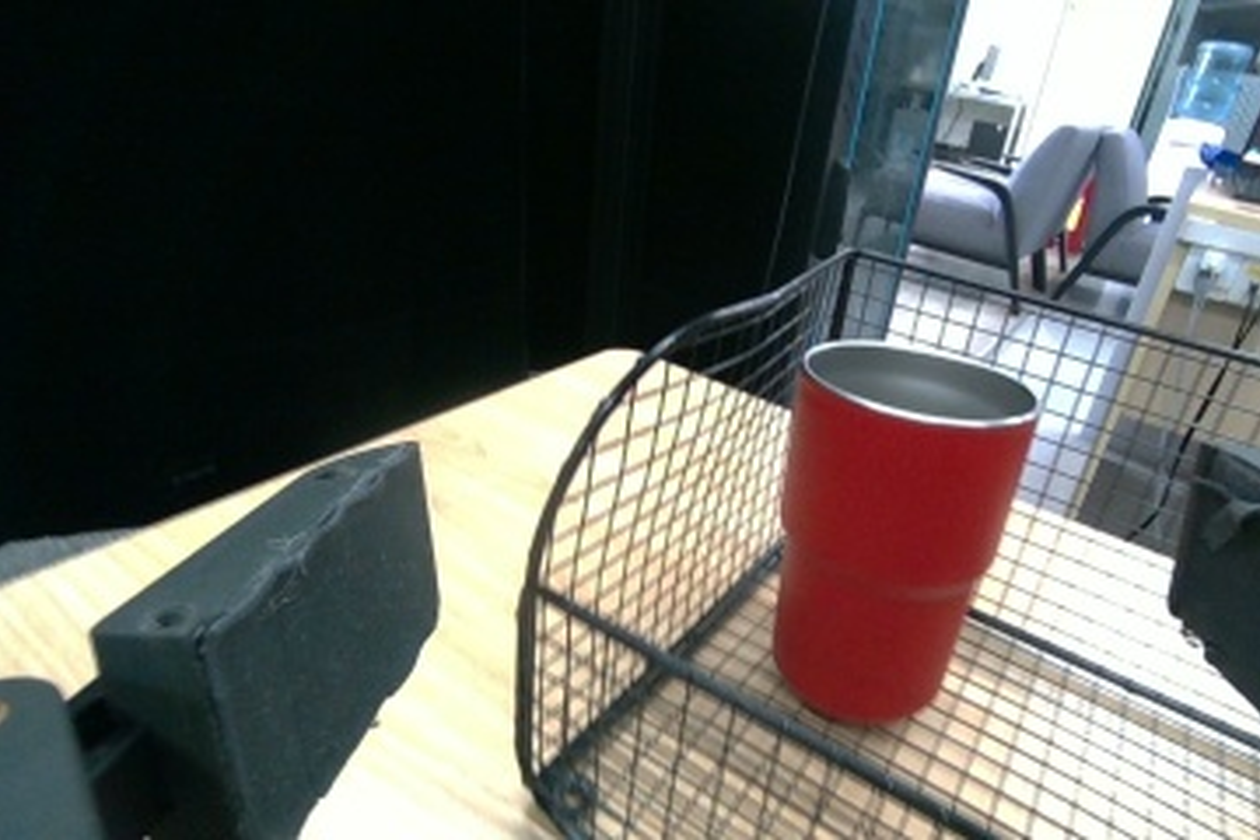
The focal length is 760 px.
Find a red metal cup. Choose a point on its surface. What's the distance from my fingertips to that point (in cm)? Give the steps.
Where the fingertips would meet: at (797, 464), depth ≈ 11.2 cm
Red metal cup: at (897, 526), depth ≈ 24.8 cm
Ahead = object depth - fingertip depth = 24.8 - 11.2 = 13.6 cm
Right of the fingertips ≈ 4.4 cm
Down from the fingertips ≈ 2.8 cm
Distance = √(ahead² + right² + down²) = √(13.6² + 4.4² + 2.8²) = 14.6 cm
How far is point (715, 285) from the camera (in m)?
1.409
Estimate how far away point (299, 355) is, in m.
1.109
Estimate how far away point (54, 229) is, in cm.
82.7
